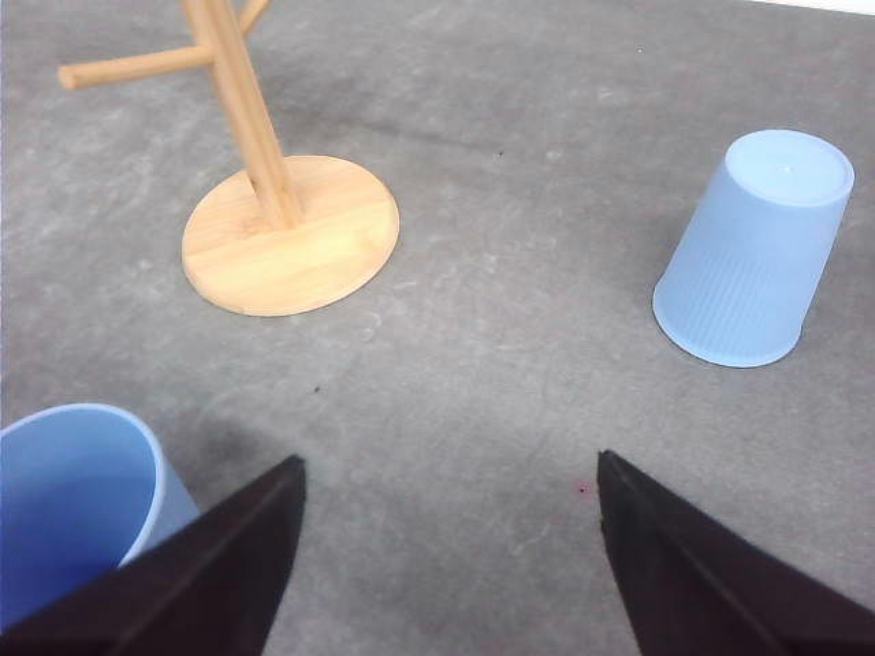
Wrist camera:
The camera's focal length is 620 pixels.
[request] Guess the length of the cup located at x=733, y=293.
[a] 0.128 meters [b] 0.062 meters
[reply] [a] 0.128 meters
